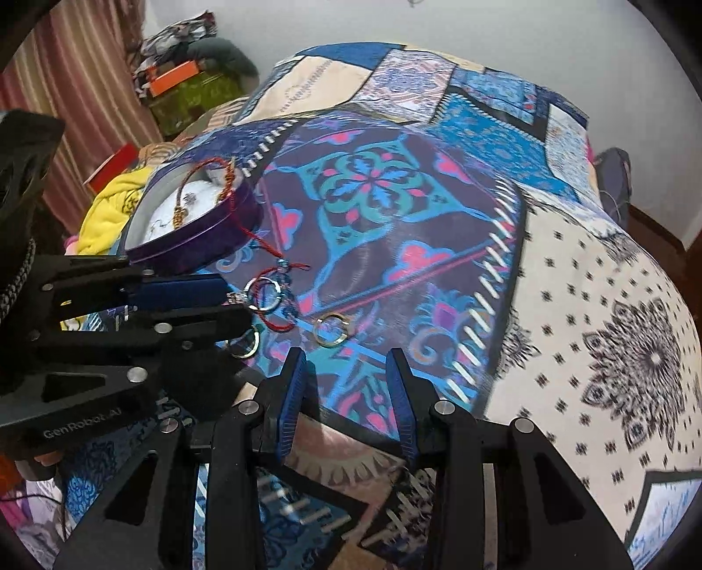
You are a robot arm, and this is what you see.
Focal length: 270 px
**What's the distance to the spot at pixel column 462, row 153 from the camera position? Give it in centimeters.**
around 19.4 centimeters

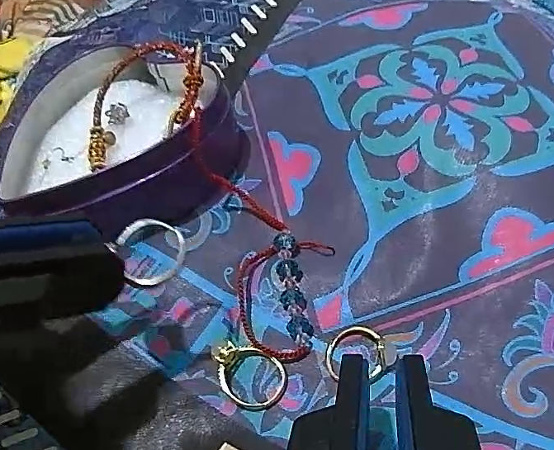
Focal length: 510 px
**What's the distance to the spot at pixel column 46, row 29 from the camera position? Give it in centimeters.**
around 79.7 centimeters

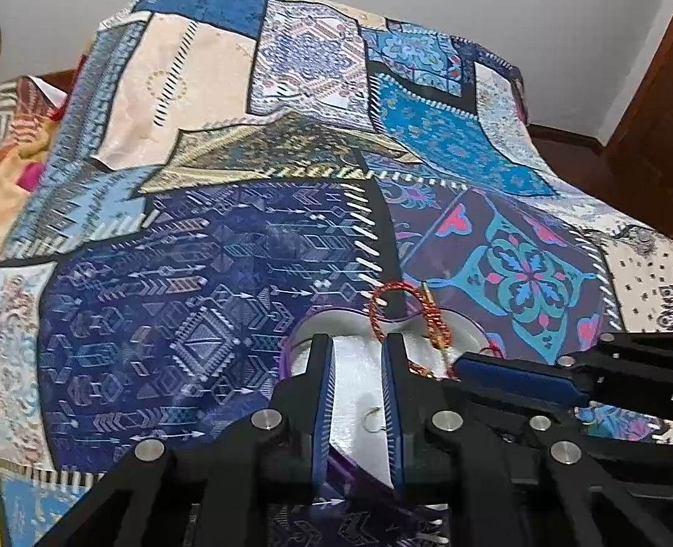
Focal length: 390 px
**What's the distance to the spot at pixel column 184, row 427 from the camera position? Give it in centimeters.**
around 15.0 centimeters

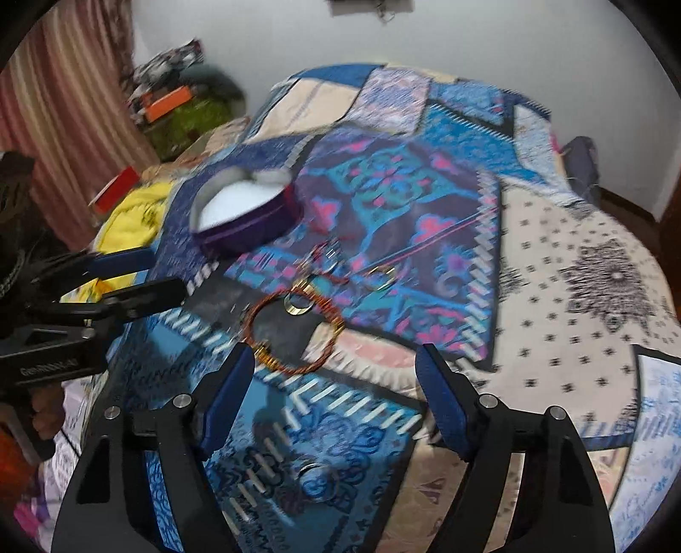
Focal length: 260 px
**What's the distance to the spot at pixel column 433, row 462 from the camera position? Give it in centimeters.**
around 10.5 centimeters

